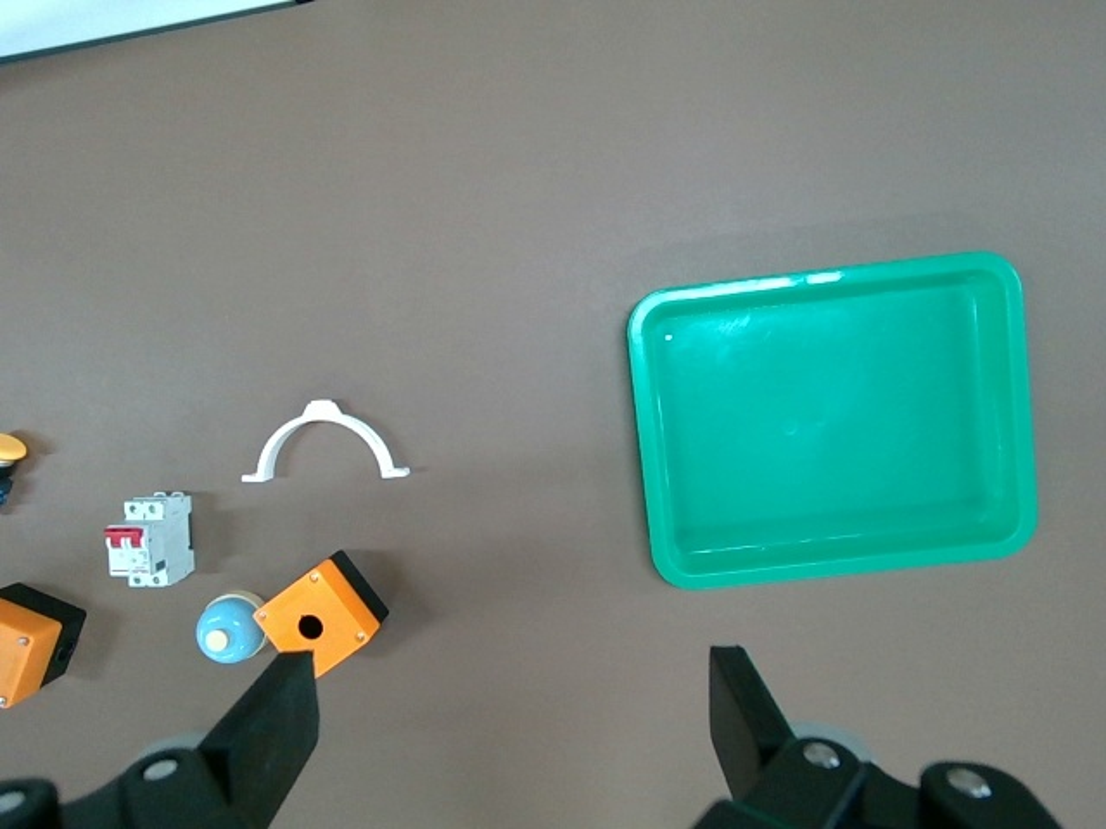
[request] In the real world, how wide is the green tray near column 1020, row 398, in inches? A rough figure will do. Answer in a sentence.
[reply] The width of the green tray near column 1020, row 398 is 13 in.
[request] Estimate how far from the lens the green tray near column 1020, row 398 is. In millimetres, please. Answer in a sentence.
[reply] The green tray near column 1020, row 398 appears at a camera distance of 560 mm.
